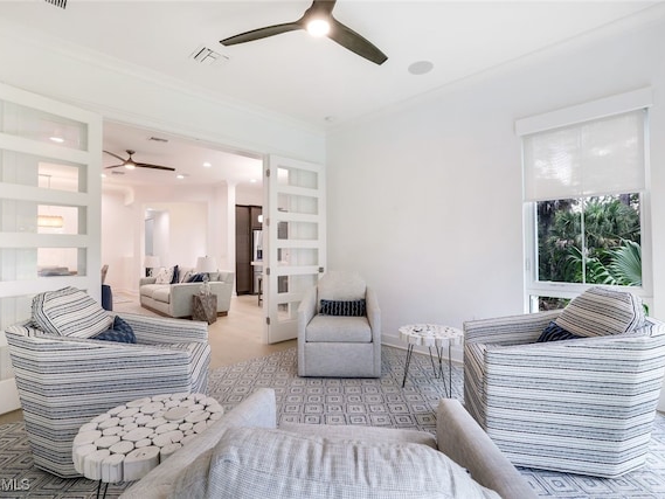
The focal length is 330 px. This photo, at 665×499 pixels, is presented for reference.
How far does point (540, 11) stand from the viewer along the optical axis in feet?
7.87

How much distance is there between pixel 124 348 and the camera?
5.54 feet

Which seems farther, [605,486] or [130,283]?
[130,283]

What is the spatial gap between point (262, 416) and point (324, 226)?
12.0ft

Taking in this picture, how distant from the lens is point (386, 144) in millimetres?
4082

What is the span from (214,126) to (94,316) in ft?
7.83

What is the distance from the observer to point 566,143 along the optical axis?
112 inches

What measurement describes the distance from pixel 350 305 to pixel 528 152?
2.22 m

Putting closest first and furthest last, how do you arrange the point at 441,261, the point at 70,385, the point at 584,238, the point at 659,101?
the point at 70,385, the point at 659,101, the point at 584,238, the point at 441,261

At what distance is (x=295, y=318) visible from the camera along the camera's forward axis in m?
4.37

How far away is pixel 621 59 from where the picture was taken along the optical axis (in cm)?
258

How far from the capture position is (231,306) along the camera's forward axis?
679 cm

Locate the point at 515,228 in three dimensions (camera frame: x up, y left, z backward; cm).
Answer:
(20, -169, -310)

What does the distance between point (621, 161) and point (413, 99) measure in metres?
2.02

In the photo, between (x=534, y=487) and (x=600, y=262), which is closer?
(x=534, y=487)

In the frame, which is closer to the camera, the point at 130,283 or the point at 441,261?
the point at 441,261

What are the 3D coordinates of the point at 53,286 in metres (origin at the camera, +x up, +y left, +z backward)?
(-0.30, 2.22, -2.55)

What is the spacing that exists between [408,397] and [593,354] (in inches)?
52.5

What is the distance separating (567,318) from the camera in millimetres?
2097

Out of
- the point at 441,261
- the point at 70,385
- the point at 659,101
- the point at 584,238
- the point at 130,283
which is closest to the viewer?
the point at 70,385

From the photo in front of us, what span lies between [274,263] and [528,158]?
2.92 m

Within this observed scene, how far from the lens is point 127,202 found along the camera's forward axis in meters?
8.34

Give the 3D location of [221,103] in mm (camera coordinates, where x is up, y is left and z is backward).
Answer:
(1647, 1256, -3675)
